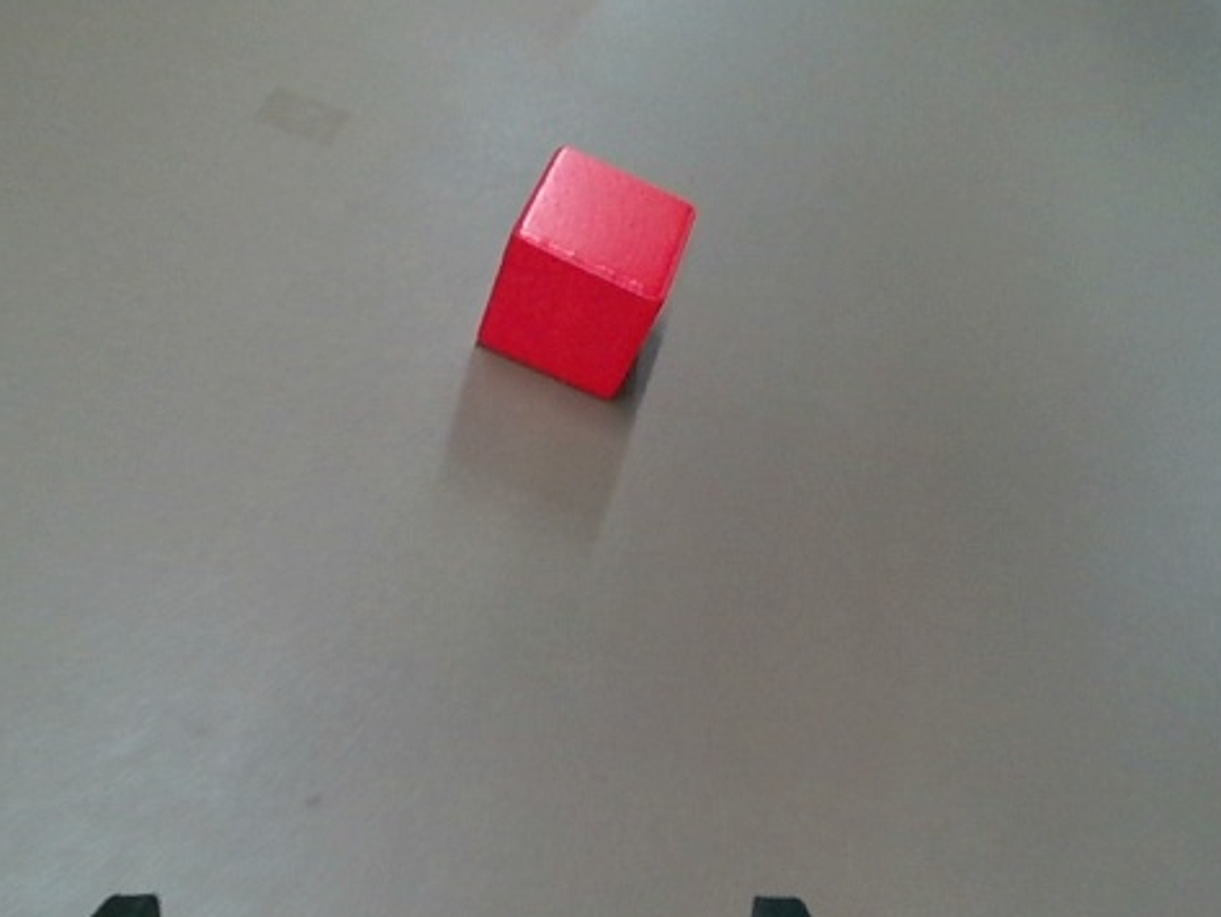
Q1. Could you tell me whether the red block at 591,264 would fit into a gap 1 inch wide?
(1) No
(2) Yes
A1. (1) No

